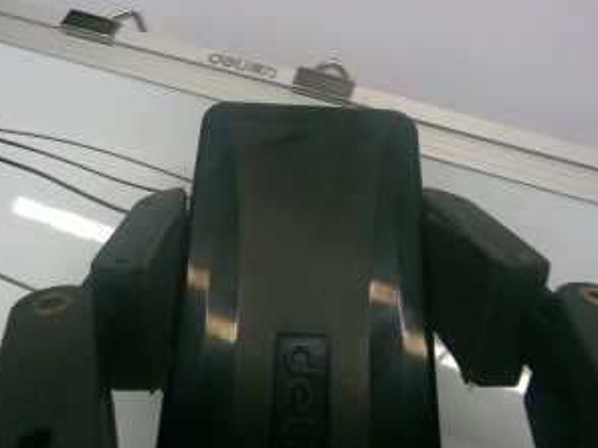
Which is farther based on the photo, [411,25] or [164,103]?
[411,25]

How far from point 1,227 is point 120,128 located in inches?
1.72

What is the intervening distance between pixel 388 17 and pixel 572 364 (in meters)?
0.141

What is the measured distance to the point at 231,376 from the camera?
2.91 inches

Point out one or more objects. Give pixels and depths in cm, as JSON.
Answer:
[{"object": "black eraser", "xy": [306, 287], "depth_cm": 8.1}]

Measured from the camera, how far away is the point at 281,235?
85 mm

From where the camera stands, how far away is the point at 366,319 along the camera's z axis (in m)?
0.079

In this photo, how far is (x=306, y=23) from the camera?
6.39 inches

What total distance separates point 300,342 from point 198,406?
0.066 feet

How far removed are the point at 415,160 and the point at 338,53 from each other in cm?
7.9

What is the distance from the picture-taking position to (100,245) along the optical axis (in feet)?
0.381

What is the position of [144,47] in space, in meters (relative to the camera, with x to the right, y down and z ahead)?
(-0.050, -0.057, 0.138)

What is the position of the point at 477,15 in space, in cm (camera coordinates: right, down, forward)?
(6.6, -7.8, 16.8)

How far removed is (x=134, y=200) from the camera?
0.122m

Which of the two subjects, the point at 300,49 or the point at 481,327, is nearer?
the point at 481,327

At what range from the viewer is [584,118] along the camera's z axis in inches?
6.05

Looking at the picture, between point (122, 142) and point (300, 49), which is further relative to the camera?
point (300, 49)

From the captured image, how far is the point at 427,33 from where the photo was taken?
0.536 feet
